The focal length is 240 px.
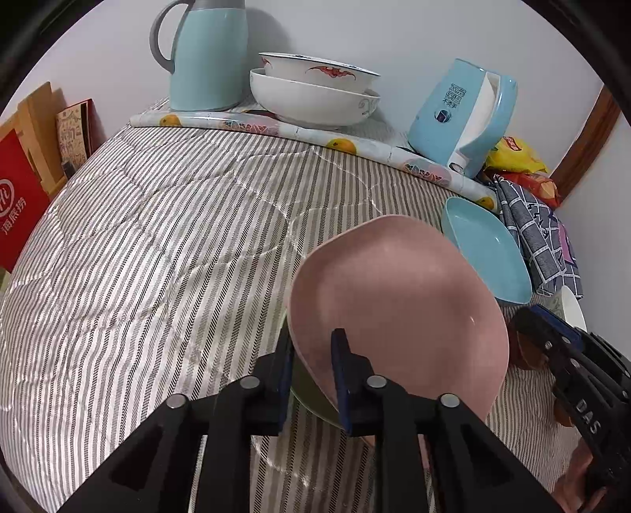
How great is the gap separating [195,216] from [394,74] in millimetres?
436

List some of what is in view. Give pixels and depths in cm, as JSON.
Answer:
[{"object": "green plate", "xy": [312, 391], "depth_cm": 12.6}, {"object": "square pink plastic plate", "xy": [398, 308], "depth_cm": 15.6}]

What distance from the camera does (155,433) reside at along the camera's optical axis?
49 mm

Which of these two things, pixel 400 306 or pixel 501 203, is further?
pixel 501 203

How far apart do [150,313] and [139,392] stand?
58mm

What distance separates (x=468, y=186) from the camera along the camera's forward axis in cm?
29.1

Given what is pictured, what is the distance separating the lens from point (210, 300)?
0.524ft

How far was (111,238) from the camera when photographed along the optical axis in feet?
0.54

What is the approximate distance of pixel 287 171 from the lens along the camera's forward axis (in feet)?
0.81

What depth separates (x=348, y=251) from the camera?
0.514 feet

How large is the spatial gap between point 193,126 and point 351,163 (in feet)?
0.75

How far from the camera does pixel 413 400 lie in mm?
71

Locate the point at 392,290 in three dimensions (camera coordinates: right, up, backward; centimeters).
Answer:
(5.5, -1.2, -16.0)

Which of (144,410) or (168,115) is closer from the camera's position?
(144,410)

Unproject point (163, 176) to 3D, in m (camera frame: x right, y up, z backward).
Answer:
(-0.161, 0.104, -0.212)

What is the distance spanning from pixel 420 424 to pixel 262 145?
1.010 ft

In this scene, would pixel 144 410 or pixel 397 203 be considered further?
pixel 397 203

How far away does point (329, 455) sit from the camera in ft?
0.39
